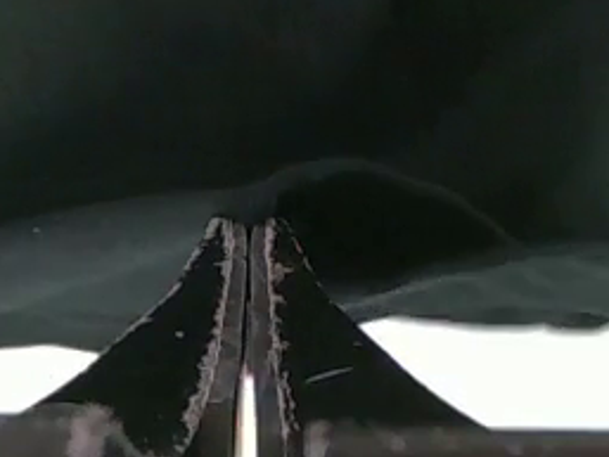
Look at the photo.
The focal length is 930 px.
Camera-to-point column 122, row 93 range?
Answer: 0.28m.
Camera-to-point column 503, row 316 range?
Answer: 0.29m.
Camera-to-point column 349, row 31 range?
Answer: 0.27m.
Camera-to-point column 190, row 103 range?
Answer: 0.28m.
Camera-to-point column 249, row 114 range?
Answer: 0.28m.
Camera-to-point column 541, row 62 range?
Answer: 0.26m.
